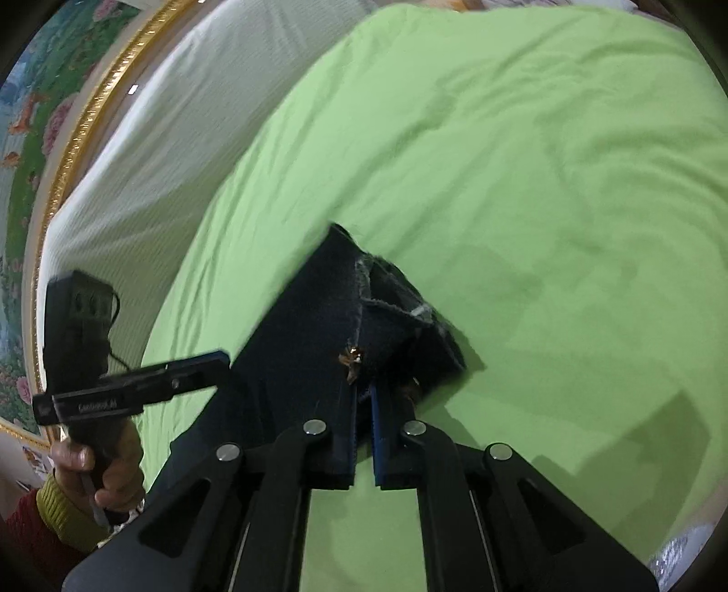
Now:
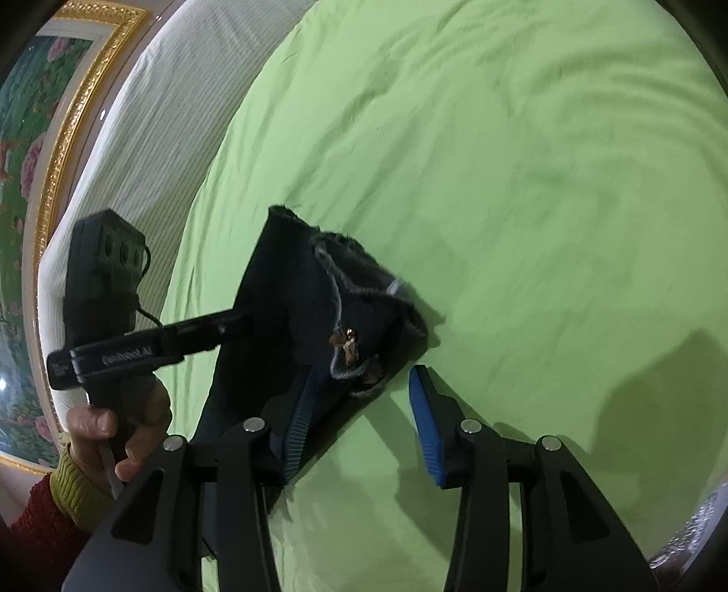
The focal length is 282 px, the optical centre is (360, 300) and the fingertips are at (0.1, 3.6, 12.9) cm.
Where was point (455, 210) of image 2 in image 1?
[501, 260]
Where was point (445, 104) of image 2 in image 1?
[499, 155]
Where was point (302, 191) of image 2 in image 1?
[344, 209]
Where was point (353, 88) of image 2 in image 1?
[406, 116]
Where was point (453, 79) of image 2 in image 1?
[509, 132]
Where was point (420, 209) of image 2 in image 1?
[467, 252]
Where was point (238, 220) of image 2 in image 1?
[265, 221]
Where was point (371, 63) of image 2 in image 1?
[426, 95]
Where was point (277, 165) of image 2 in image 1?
[317, 176]
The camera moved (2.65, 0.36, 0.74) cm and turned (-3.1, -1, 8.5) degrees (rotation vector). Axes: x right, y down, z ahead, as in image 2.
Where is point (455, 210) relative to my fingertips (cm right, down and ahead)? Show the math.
Same point in image 1: (501, 260)
Lens distortion: too large to triangulate
Depth by eye ≈ 12.4 cm
Right of the camera ≈ 4.5 cm
Down from the camera ≈ -4.3 cm
Offset = (right, down, depth) - fingertips = (4.5, -4.3, 12.4) - (0.1, 3.6, 12.9) = (4.4, -7.9, -0.5) cm
Would the fingertips close on that exact spot? no
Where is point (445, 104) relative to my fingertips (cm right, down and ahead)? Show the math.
Same point in image 1: (499, 155)
Lens distortion: too large to triangulate
Depth by eye ≈ 13.4 cm
Right of the camera ≈ 5.1 cm
Down from the camera ≈ -11.9 cm
Offset = (right, down, depth) - fingertips = (5.1, -11.9, 13.4) - (0.1, 3.6, 12.9) = (5.0, -15.5, 0.5) cm
Would the fingertips close on that exact spot? no
